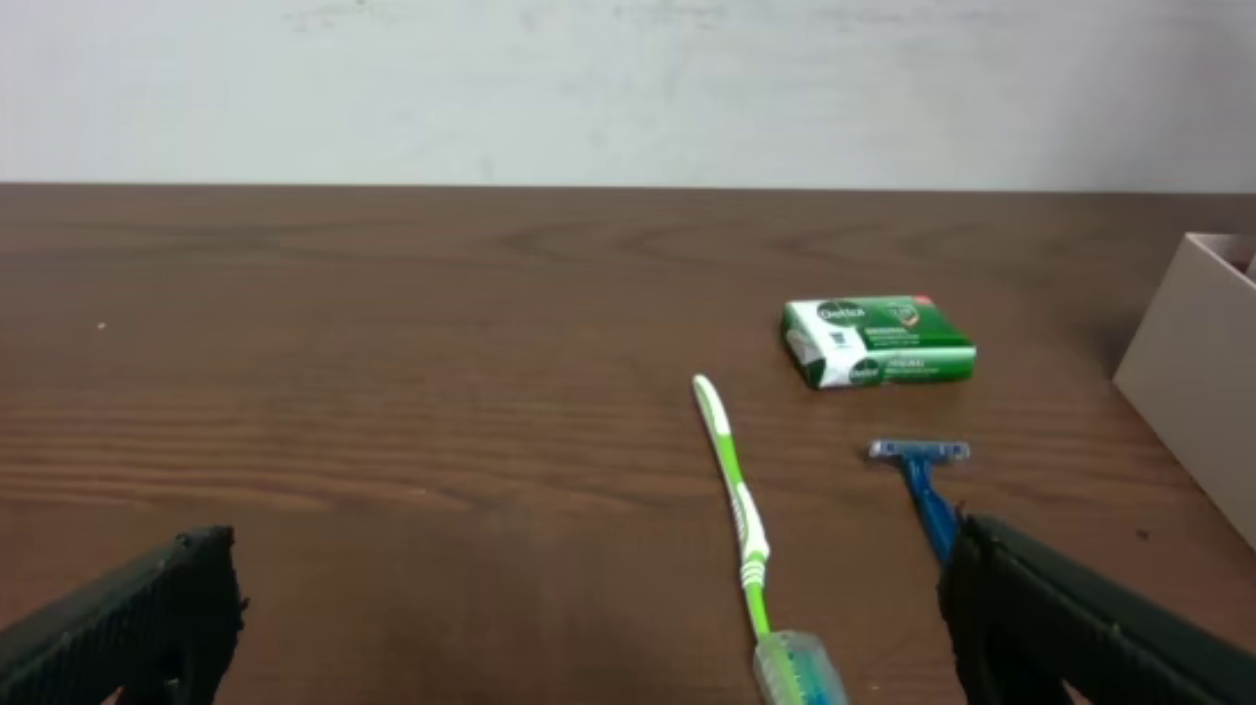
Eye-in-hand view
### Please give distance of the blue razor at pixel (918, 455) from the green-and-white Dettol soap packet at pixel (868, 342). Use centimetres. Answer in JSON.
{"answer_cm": 6.7}

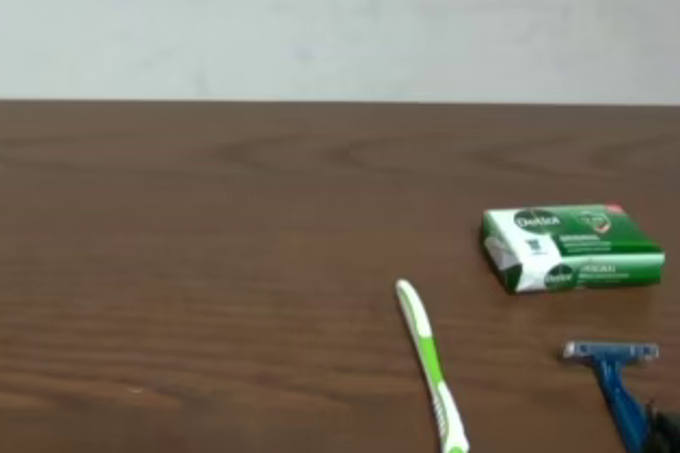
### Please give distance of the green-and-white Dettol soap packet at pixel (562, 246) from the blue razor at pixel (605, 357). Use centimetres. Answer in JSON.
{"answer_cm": 6.8}

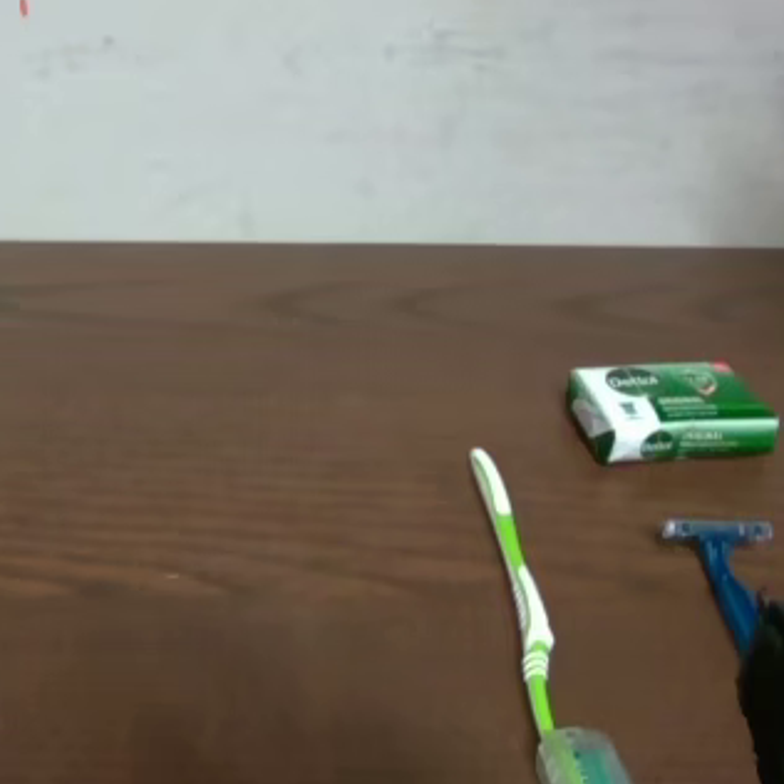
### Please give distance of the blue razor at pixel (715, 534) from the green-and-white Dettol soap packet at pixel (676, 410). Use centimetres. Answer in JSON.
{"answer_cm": 6.8}

